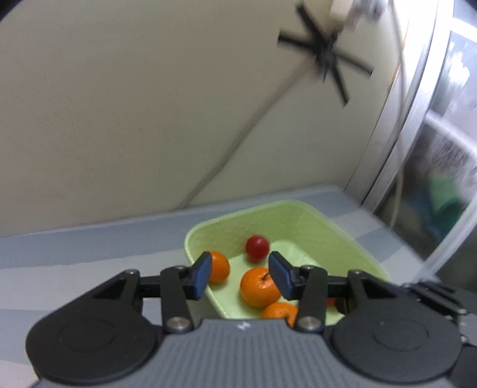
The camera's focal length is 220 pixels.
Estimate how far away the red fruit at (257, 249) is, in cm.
24.8
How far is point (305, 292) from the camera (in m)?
0.081
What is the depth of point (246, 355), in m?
0.047
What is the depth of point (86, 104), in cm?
16.5
